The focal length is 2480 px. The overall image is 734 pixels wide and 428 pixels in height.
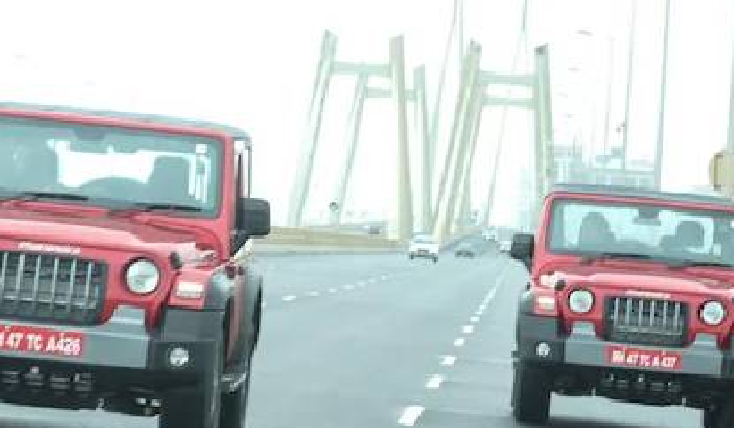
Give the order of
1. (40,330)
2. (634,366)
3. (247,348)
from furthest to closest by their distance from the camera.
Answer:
(634,366) > (247,348) > (40,330)

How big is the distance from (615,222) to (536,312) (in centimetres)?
187

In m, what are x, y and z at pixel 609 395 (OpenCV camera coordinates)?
(1.78, 1.33, 18.28)

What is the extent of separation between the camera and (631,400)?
60.5ft

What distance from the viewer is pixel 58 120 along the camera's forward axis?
45.5 ft

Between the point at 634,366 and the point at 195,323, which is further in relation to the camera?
the point at 634,366

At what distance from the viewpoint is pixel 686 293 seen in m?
18.1

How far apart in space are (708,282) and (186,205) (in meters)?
6.18

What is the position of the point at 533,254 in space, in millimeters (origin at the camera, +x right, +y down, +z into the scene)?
(1295, 314, 19397)

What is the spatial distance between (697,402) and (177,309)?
708cm

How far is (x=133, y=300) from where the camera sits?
40.6 feet

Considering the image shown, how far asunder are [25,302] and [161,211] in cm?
149

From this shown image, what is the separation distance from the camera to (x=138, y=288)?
12404 mm

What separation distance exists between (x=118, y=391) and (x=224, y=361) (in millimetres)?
882

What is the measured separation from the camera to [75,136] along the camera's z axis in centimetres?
1384

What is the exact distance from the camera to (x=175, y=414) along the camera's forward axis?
492 inches

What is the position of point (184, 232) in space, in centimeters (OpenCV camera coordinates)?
(-99, 10, 1350)

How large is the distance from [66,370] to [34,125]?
2.10 meters

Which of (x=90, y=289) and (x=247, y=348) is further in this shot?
(x=247, y=348)

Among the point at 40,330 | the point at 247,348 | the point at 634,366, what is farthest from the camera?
the point at 634,366

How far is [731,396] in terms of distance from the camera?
715 inches

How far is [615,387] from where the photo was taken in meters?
18.2

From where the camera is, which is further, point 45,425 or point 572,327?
point 572,327
